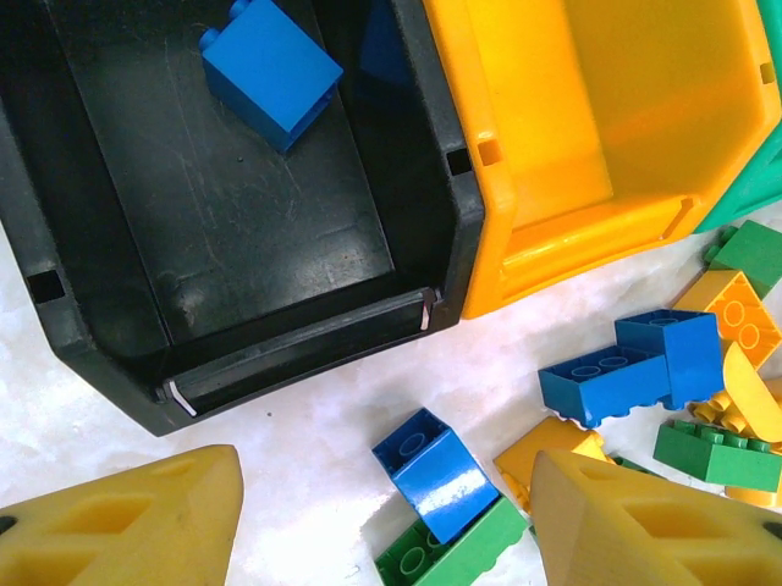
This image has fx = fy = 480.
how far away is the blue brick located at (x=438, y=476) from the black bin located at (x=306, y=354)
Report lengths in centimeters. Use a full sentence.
As the crow flies, the black bin located at (x=306, y=354) to the blue brick located at (x=438, y=476) is 7.4 cm.

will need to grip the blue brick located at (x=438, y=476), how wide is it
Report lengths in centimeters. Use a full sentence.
The width of the blue brick located at (x=438, y=476) is 3.1 cm.

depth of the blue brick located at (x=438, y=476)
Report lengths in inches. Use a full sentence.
The camera sees the blue brick located at (x=438, y=476) at a depth of 7.6 in.

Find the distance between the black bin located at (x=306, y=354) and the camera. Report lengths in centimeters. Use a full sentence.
The distance between the lens and the black bin located at (x=306, y=354) is 17.3 cm.

